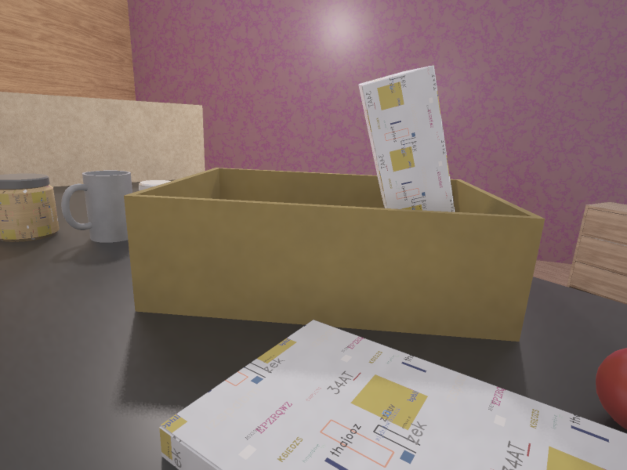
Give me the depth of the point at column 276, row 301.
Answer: 37.4 centimetres.
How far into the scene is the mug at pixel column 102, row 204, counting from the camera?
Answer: 58.8 centimetres.
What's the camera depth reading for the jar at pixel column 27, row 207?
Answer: 58.1 centimetres.
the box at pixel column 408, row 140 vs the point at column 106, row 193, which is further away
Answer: The point at column 106, row 193.
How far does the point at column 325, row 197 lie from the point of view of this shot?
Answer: 59.7 centimetres.
